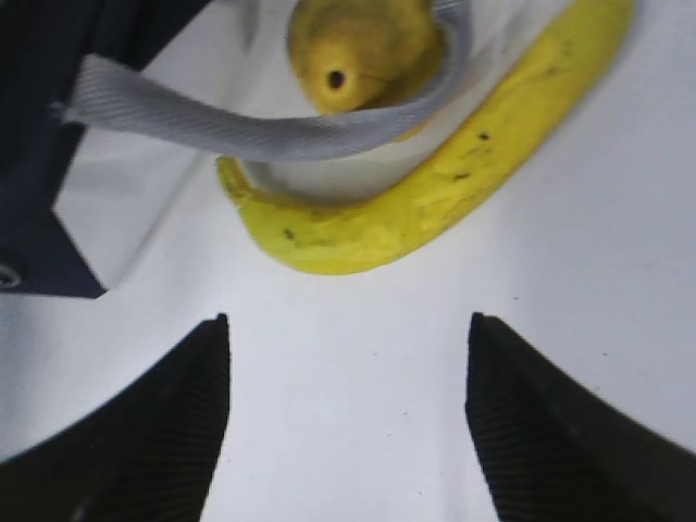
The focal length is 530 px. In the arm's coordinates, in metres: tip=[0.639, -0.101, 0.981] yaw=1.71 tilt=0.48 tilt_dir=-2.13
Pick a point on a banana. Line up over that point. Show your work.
Banana: at (363, 236)
Spot straight below the gripper: (459, 250)
Offset right in the image ≈ -0.042 m
Offset up in the image ≈ 0.009 m
Image right, in the arm's axes = (cos(yaw), sin(yaw)) = (cos(1.71), sin(1.71)) = (-0.139, 0.990)
Image up, in the arm's axes = (-sin(yaw), cos(yaw)) = (-0.990, -0.139)
Move = offset right · image right + offset up · image up = -0.042 · (-0.139, 0.990) + 0.009 · (-0.990, -0.139) = (-0.003, -0.043) m
Target = tip + move = (0.639, -0.101) + (-0.003, -0.043) = (0.636, -0.144) m
Distance to move = √((-0.003)² + (-0.043)²) = 0.043 m
Lined up already (within 0.02 m)? 0.043 ≥ 0.02, so no
